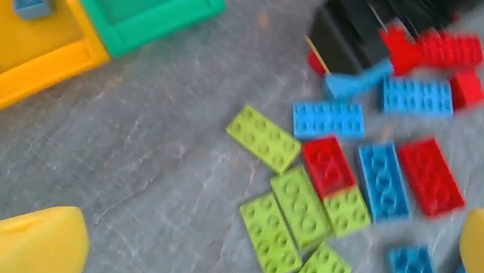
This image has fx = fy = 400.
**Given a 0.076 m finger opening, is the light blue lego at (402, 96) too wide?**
No.

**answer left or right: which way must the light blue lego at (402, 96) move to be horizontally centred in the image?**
Left.

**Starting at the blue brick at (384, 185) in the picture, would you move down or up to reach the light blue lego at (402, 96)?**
Up.

